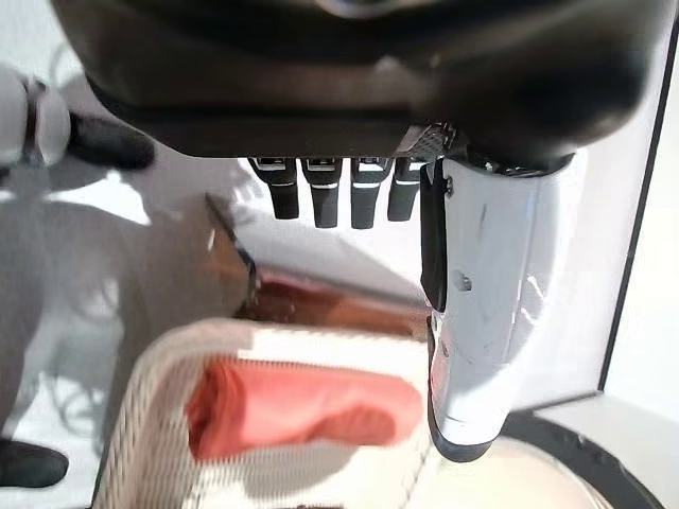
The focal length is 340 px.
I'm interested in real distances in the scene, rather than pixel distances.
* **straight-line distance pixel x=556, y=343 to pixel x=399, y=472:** 107.4 centimetres
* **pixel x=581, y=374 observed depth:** 131.4 centimetres
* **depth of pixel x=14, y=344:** 47.8 centimetres
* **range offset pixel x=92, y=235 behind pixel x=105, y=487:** 28.0 centimetres
